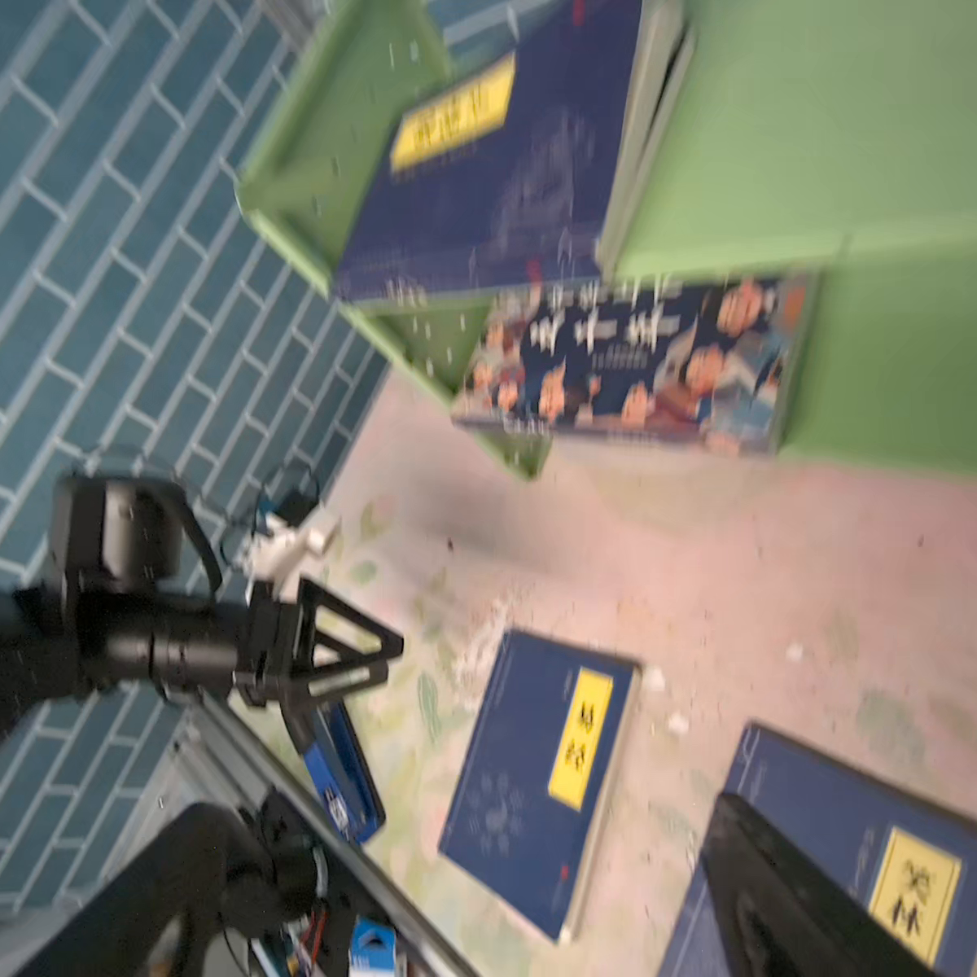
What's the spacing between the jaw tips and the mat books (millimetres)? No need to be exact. 383
